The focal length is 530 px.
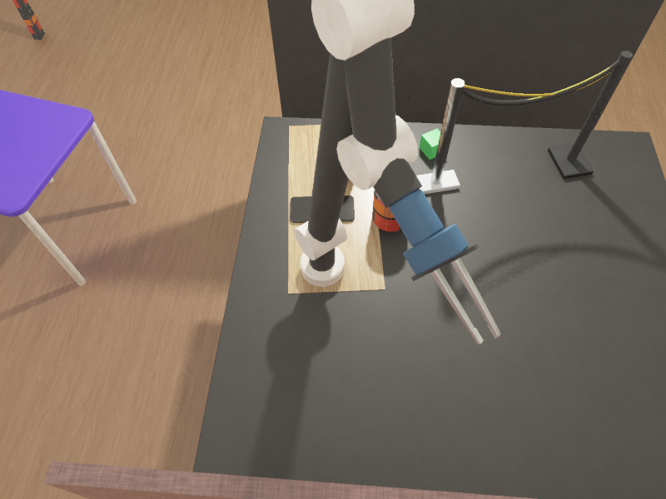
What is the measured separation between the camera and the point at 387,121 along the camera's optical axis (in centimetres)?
64.5

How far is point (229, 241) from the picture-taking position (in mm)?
2014

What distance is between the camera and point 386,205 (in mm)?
701

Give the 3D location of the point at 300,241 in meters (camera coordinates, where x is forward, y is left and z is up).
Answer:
(1.074, 0.064, 0.016)

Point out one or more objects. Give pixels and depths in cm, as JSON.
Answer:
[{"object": "cube", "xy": [429, 143], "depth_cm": 132.4}]

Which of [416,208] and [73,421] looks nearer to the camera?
[416,208]

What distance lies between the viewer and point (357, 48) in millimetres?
544

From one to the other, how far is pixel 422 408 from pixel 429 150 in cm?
63.7

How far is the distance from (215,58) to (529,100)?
1857mm

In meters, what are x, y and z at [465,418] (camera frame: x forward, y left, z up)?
(1.011, -0.251, -0.320)

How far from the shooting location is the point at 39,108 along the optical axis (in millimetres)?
1754

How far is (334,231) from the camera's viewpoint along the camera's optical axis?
1.023 m

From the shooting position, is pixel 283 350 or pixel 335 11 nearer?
pixel 335 11

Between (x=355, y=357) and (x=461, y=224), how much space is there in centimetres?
41.3

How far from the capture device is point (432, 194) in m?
1.299

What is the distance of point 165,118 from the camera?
236.8cm

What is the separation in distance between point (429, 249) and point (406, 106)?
1.164 meters

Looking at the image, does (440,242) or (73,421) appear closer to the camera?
(440,242)
